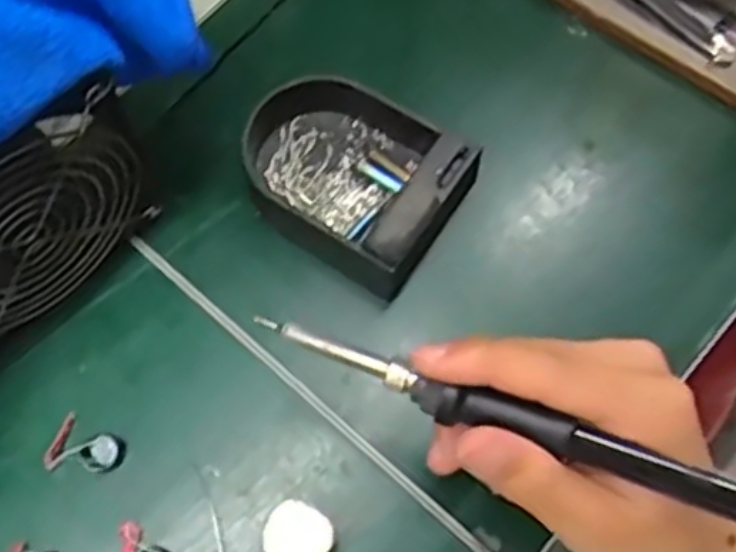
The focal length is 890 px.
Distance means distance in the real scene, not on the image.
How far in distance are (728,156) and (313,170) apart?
0.203 metres

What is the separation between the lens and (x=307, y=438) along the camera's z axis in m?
0.387

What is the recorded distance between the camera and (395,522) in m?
0.378

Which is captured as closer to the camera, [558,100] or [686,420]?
[686,420]

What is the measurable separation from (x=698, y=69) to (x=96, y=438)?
1.104 feet

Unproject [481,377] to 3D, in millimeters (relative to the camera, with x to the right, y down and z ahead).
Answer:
(37, 34, 309)

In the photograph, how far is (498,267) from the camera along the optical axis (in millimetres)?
482

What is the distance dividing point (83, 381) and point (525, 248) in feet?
0.760

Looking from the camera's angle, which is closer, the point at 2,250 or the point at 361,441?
the point at 2,250

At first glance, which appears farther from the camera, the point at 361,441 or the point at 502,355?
the point at 361,441

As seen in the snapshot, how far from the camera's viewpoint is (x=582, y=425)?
1.027 feet

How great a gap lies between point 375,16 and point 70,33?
0.227 m

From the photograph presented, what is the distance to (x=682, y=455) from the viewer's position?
0.314 m

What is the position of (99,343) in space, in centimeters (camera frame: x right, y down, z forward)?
(-12.5, 3.1, 40.0)

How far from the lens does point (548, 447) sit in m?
0.312

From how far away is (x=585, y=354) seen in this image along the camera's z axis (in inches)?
12.45

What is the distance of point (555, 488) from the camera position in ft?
1.019

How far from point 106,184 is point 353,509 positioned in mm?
175

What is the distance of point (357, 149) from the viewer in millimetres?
435

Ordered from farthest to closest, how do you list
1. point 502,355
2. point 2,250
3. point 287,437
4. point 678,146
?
point 678,146 → point 287,437 → point 2,250 → point 502,355

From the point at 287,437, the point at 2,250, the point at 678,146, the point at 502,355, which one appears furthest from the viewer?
the point at 678,146

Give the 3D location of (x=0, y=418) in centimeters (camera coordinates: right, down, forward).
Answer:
(-16.7, 6.5, 38.5)

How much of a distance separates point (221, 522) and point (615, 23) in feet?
1.022
